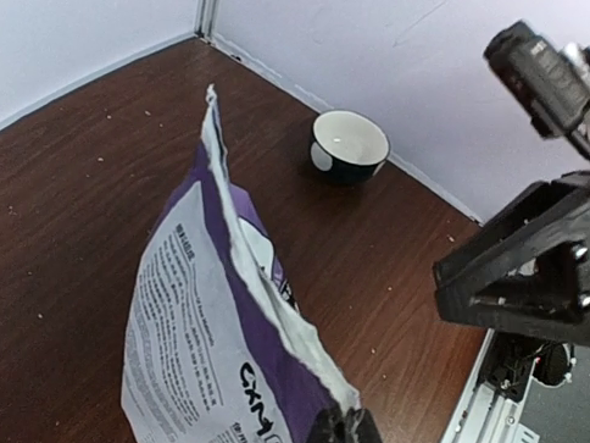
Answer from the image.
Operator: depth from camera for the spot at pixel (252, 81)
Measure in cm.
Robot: 68.5 cm or so.
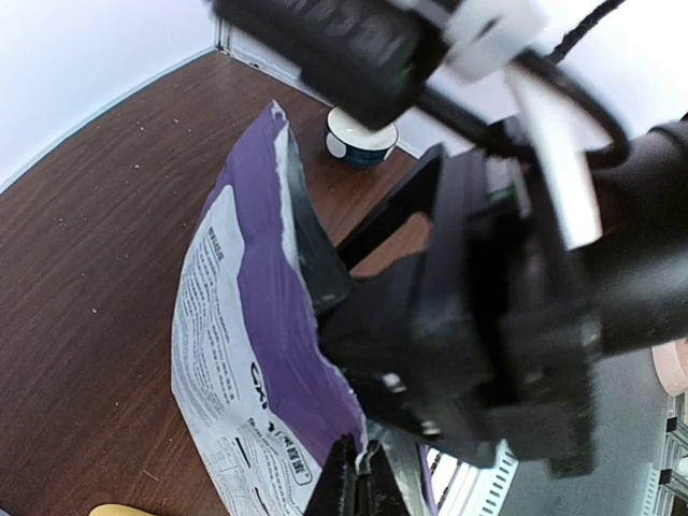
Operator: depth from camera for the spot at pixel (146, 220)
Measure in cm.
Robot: 42.0 cm or so.
